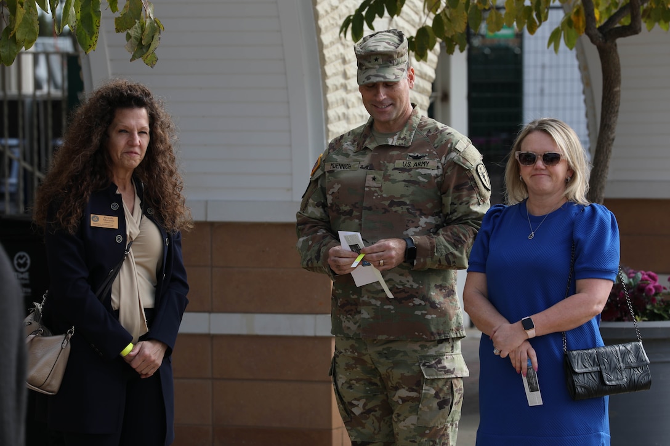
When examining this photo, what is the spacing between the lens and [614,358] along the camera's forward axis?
5613mm

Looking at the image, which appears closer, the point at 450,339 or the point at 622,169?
the point at 450,339

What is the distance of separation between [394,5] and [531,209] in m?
2.53

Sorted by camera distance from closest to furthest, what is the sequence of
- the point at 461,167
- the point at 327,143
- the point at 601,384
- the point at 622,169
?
the point at 601,384, the point at 461,167, the point at 327,143, the point at 622,169

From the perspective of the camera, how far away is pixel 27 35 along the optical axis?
6.16m

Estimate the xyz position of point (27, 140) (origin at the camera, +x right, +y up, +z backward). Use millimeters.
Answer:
(-2738, 735, -14859)

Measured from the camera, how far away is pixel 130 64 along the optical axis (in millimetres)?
10047

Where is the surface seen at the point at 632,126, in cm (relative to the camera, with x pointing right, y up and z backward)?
(232, 75, -1303)

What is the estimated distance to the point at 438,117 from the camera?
17625mm

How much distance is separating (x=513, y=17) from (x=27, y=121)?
6.49 meters

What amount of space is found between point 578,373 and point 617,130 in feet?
25.9

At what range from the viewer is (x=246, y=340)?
1027 centimetres

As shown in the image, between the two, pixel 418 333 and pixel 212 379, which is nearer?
pixel 418 333

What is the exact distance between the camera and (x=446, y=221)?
666 cm

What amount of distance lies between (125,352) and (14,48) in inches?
48.9

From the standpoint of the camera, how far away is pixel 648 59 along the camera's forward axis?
12727 mm

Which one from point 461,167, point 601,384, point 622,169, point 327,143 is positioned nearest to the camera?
point 601,384

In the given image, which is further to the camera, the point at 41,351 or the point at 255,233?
the point at 255,233

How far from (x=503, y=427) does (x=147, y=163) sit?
6.60 feet

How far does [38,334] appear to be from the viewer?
629 cm

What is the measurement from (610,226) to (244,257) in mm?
4762

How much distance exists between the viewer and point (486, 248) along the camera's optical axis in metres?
6.10

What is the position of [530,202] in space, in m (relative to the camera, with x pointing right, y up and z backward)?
(0.71, 0.08, -6.03)
